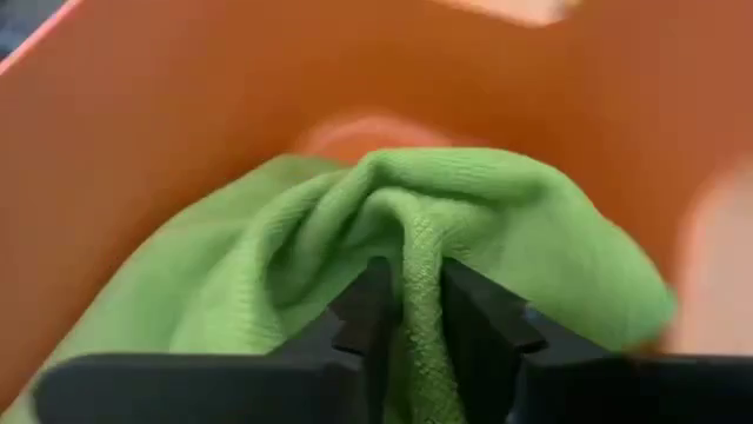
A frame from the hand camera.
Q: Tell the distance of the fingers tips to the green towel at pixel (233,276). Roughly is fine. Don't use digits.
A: Two inches.
